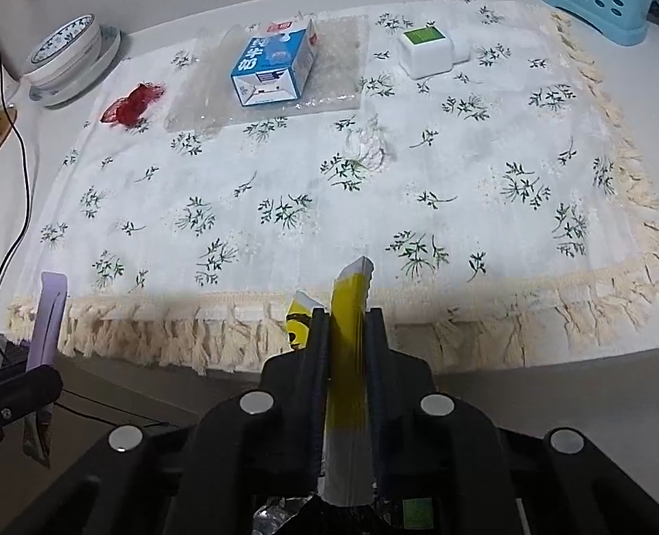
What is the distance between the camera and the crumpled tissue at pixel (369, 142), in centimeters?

36.1 centimeters

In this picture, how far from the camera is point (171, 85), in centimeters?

48.0 centimeters

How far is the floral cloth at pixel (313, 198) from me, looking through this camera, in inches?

13.6 inches

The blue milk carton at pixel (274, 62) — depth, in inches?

14.3 inches

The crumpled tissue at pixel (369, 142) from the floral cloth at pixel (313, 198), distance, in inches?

2.9 inches

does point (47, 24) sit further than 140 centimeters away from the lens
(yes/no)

no

